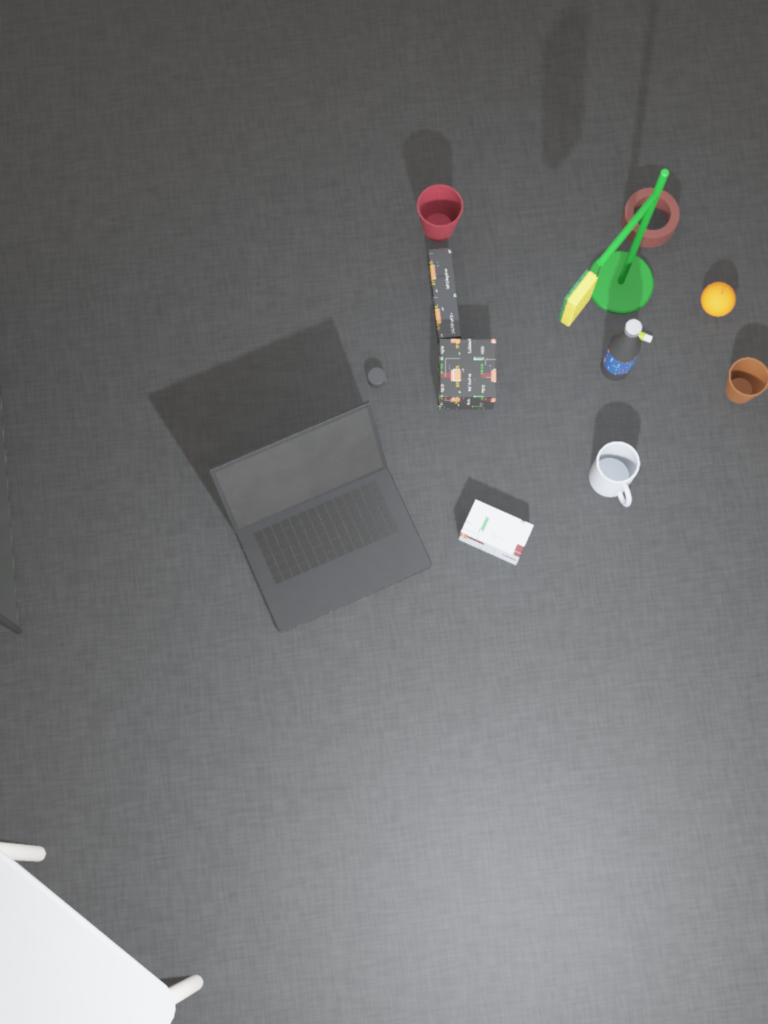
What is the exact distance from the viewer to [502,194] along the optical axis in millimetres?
3198

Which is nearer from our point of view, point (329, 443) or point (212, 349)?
point (329, 443)

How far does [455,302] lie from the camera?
3.10 meters

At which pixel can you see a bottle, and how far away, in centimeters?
(622, 351), 295.6 centimeters

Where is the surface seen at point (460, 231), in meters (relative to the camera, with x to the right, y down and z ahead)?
(0.158, -0.580, 3.178)

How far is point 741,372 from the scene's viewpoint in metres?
3.08

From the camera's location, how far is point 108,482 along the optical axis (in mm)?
3050

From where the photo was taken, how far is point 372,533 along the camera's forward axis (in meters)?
3.02

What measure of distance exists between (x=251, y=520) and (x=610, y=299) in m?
0.86

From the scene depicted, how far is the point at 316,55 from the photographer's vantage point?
3271 mm

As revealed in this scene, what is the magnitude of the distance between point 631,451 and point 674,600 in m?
0.30

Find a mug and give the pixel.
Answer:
[614,471]

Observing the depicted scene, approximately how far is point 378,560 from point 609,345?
24.18 inches

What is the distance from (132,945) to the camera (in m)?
2.84

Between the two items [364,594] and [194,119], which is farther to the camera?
[194,119]

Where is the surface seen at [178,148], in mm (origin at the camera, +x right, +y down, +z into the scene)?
(-430, -761, 3219)

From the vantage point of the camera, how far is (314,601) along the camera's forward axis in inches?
117.49

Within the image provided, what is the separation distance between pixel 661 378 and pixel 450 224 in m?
0.53

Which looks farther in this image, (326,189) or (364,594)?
(326,189)
